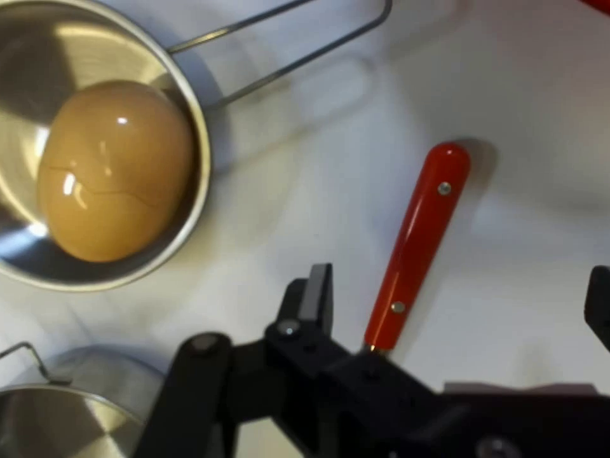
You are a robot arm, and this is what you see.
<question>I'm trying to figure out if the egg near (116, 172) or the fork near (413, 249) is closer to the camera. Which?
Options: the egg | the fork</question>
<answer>the egg</answer>
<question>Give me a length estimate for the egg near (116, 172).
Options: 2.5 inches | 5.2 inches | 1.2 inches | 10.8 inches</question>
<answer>2.5 inches</answer>
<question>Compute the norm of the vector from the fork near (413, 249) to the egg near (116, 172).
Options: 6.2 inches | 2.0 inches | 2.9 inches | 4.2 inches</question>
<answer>4.2 inches</answer>
